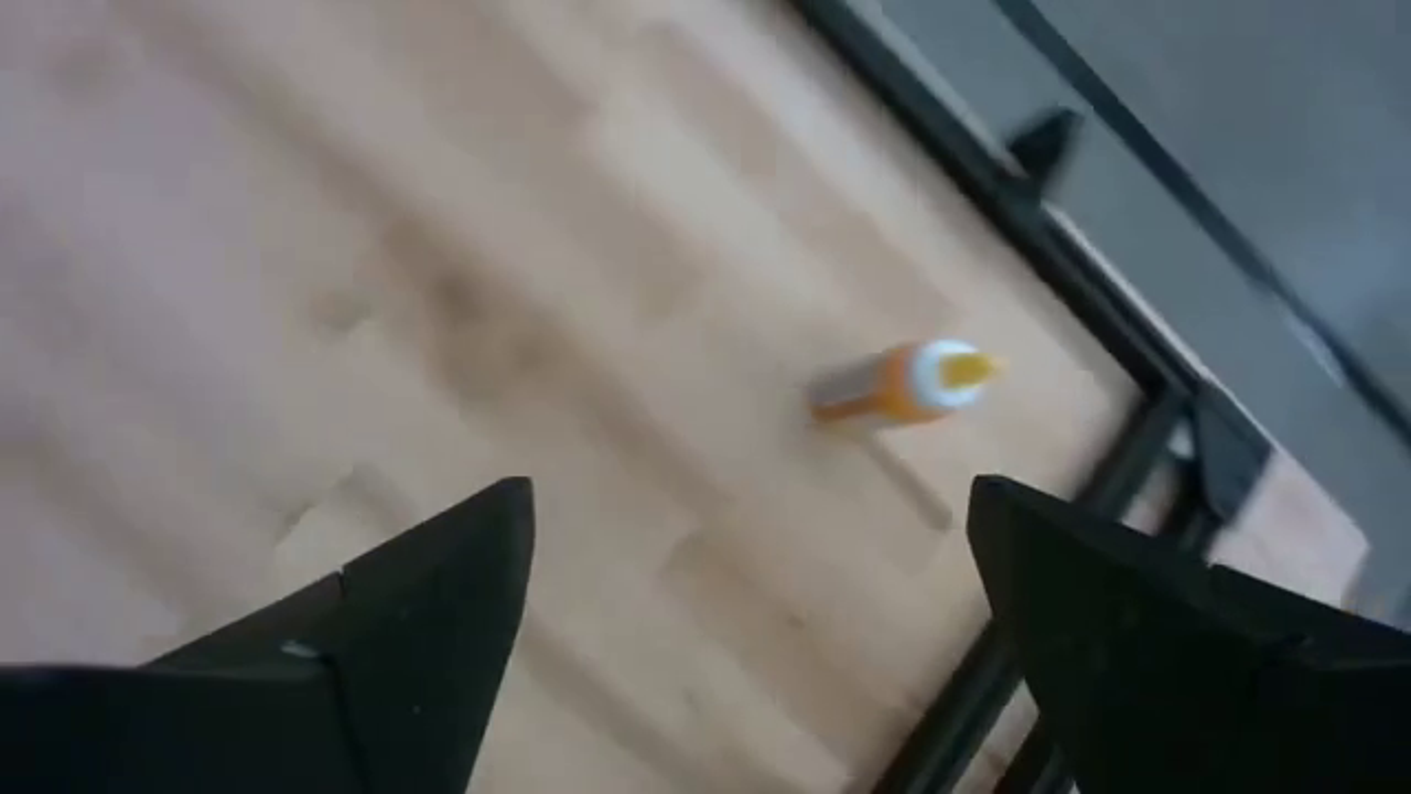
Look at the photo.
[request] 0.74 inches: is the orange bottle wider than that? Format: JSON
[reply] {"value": true}
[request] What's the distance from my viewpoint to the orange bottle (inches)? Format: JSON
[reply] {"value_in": 11.1}
